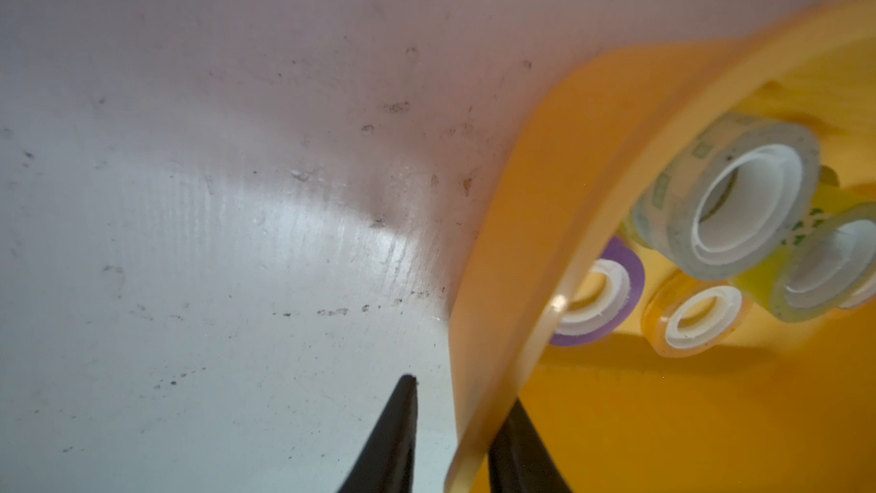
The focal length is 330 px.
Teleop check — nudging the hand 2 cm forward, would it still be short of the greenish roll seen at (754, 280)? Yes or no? yes
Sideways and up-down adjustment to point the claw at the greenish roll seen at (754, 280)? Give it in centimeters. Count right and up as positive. 11, 1
